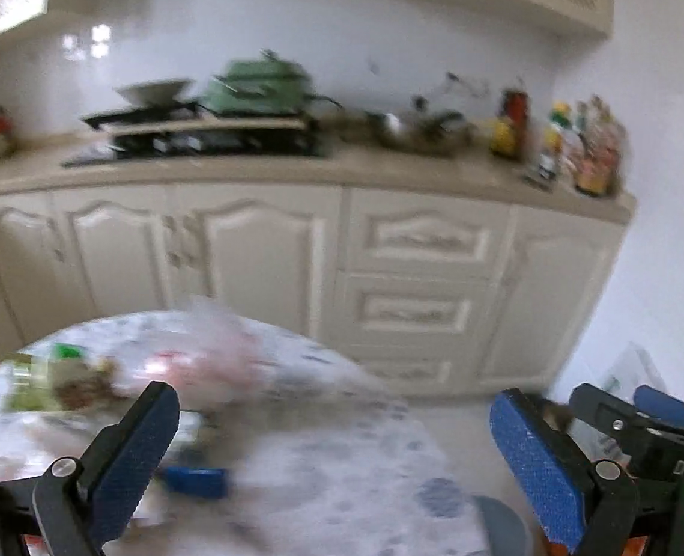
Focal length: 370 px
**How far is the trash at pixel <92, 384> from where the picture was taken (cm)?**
28.8

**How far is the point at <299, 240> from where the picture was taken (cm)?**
87.3

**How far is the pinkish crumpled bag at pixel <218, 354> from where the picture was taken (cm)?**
30.9

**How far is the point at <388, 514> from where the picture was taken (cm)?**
26.1

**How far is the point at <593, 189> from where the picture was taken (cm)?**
86.3

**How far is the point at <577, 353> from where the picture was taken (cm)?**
106.9

